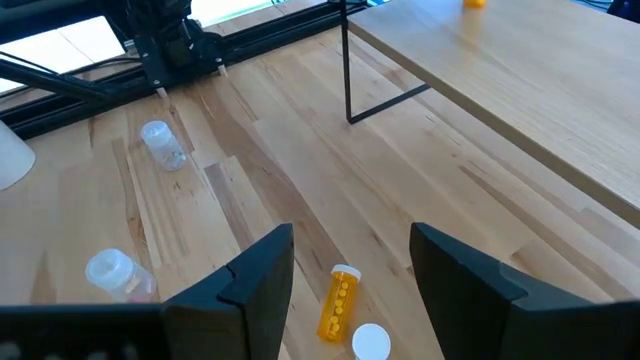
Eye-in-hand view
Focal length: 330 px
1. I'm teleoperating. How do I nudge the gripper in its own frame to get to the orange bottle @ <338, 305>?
0.001 metres to the left; 0.150 metres down; 0.136 metres forward
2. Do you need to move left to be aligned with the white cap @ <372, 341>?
No
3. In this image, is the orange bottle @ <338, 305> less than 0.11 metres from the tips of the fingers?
No
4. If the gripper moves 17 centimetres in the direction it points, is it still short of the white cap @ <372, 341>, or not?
No
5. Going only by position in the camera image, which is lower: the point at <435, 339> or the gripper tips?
The point at <435, 339>
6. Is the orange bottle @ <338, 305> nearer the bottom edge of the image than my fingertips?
Yes
